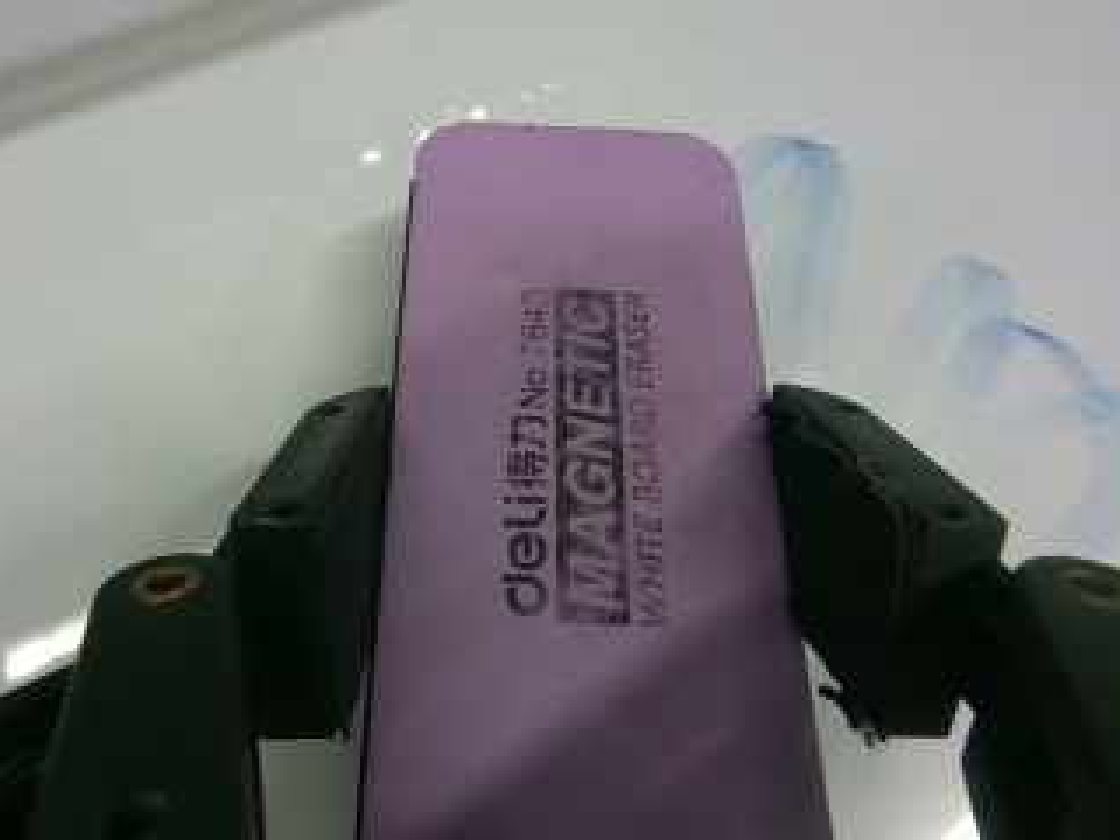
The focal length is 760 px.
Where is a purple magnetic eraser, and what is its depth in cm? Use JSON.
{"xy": [593, 708], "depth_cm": 7.7}
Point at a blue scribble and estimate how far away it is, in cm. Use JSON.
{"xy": [964, 337], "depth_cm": 14.0}
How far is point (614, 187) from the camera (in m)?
0.102
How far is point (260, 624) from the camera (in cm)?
6.9
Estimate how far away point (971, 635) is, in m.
0.067
